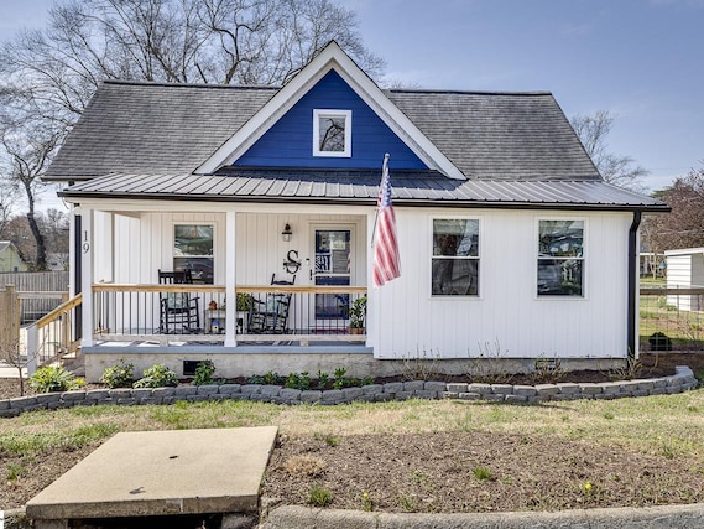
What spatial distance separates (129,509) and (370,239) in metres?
5.62

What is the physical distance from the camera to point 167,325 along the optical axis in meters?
8.84

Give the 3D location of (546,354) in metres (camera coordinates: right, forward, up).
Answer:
(3.36, 8.47, -1.56)

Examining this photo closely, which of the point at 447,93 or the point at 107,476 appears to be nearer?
the point at 107,476

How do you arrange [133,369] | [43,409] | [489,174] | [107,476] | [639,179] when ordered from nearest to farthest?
[107,476], [43,409], [133,369], [489,174], [639,179]

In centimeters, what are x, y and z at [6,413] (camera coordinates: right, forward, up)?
(-464, 644, -200)

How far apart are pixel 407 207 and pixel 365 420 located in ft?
11.9

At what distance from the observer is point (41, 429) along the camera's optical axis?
5734mm

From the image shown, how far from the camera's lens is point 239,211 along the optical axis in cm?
795

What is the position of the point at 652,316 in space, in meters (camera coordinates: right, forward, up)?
(9.51, 15.55, -1.64)

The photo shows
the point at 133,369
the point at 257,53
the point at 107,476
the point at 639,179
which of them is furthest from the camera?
the point at 639,179

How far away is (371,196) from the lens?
26.5 feet

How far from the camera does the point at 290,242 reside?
10211mm

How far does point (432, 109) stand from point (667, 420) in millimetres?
8939

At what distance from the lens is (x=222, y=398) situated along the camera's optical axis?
7.24 meters

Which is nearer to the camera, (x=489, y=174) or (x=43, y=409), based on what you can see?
(x=43, y=409)

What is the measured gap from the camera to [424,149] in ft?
32.3

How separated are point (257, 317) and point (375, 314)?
2.82 metres

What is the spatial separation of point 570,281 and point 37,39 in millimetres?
26784

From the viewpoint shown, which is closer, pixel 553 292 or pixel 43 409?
pixel 43 409

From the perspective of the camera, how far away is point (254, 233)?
10.1 m

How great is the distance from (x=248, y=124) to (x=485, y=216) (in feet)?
15.9

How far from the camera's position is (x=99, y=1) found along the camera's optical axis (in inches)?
970
